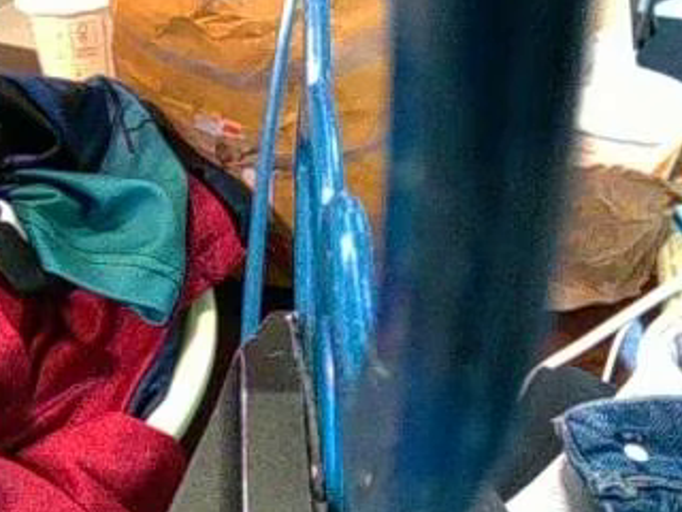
Compute the norm of the vector from point x=135, y=75 to point x=548, y=483.
(1) 97.6 cm
(2) 52.7 cm
(3) 28.4 cm
Answer: (3) 28.4 cm
Given point x=41, y=176 and point x=135, y=75, return the one farther from the camera.
(1) point x=41, y=176
(2) point x=135, y=75
Answer: (2) point x=135, y=75
What's the camera depth reading for point x=124, y=227?
(1) 38.1 cm
(2) 21.3 cm
Answer: (1) 38.1 cm
Distance between point x=41, y=176 and point x=648, y=504 please
(1) 6.2 cm
(2) 13.1 cm
(3) 57.7 cm
(4) 27.4 cm
Answer: (4) 27.4 cm
Estimate the true distance between point x=124, y=227 and point x=638, y=107.
(1) 31.3 cm
(2) 320.9 cm
(3) 68.0 cm
(4) 147.7 cm
Answer: (1) 31.3 cm
point x=638, y=107 or point x=548, y=483 nearer to camera
(1) point x=638, y=107
(2) point x=548, y=483
Answer: (2) point x=548, y=483
